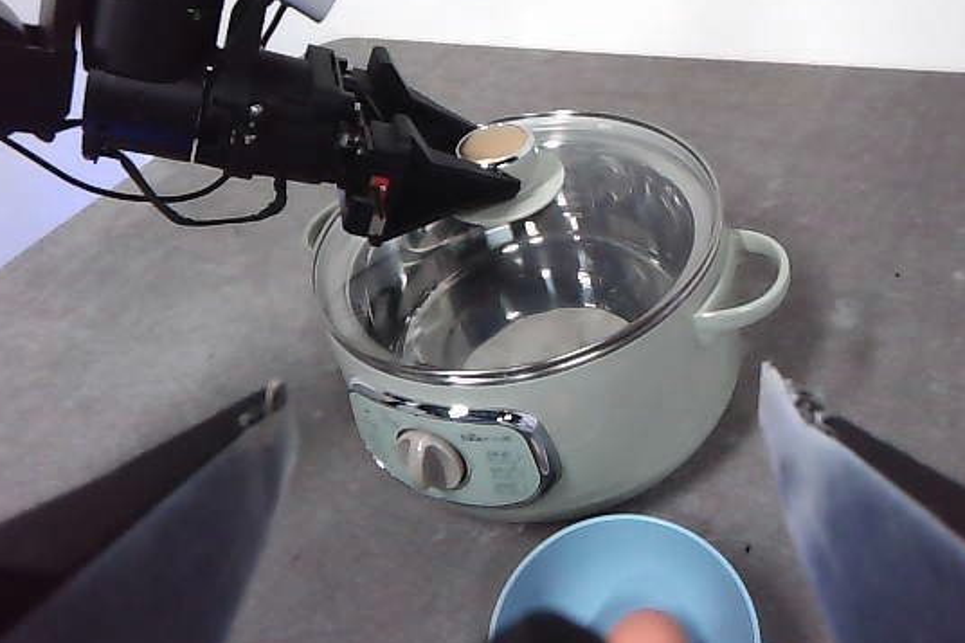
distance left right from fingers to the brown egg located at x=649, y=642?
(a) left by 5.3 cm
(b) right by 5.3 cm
(b)
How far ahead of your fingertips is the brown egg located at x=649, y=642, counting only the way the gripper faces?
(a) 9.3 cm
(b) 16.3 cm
(b)
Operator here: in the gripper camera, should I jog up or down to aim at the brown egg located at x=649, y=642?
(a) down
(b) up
(a)
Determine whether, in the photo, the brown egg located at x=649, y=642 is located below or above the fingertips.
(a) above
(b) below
(b)
